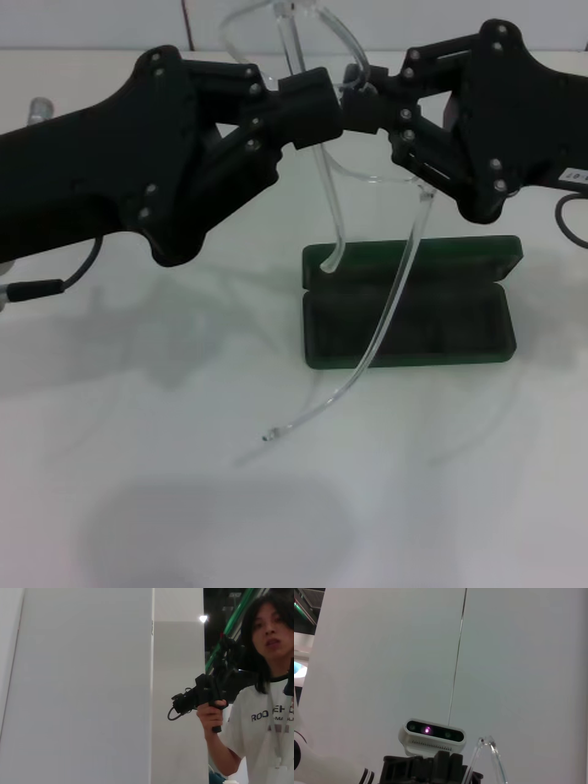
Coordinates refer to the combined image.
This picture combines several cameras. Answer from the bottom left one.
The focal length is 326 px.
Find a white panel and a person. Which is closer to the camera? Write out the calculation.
White panel: pixel (84, 683), depth: about 88.1 cm
Person: pixel (264, 710), depth: about 100.8 cm
Depths: 88.1 < 100.8
Answer: white panel
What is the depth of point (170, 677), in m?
1.96
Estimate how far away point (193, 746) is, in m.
1.79
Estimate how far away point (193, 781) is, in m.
1.73
